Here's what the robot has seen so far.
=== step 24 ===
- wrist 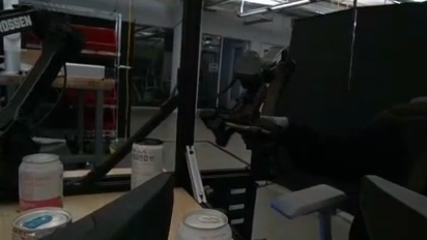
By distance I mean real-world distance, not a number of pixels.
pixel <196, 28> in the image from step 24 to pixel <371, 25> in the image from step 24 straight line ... 2.20 m
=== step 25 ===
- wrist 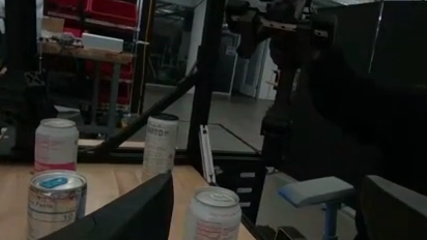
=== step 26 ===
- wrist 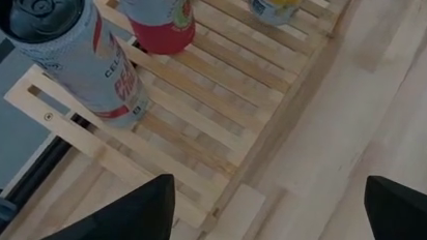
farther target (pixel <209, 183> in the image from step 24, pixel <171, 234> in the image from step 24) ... Pixel <209, 183> in the image from step 24
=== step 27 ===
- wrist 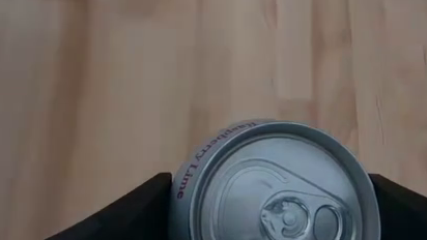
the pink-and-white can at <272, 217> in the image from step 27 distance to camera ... 0.09 m
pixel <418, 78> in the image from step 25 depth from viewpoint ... 2.20 m
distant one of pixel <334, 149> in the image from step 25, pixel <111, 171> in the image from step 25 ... Pixel <334, 149> in the image from step 25
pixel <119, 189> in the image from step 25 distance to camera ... 0.66 m
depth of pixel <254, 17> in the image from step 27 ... 0.40 m
